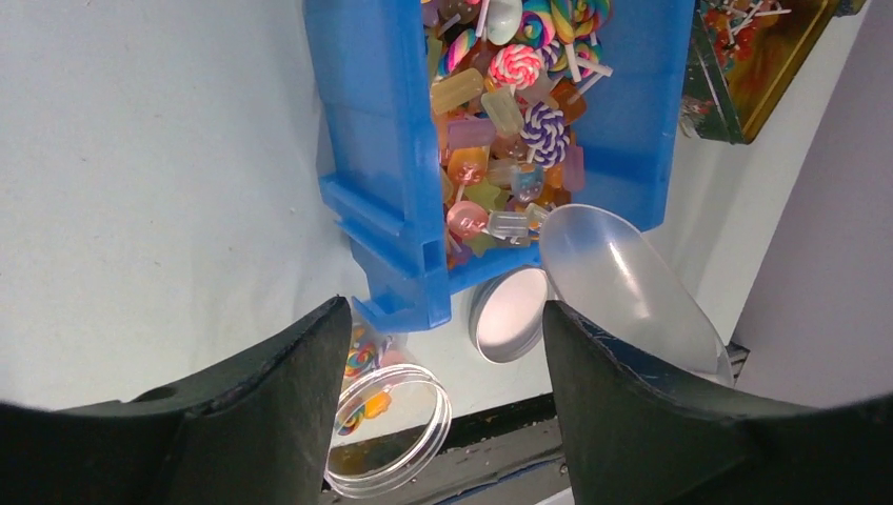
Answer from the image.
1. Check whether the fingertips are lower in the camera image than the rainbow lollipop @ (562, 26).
yes
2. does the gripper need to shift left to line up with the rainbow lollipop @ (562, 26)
no
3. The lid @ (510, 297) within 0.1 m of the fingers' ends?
no
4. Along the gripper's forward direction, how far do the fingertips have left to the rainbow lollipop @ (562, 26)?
approximately 0.125 m
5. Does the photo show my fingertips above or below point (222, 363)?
above
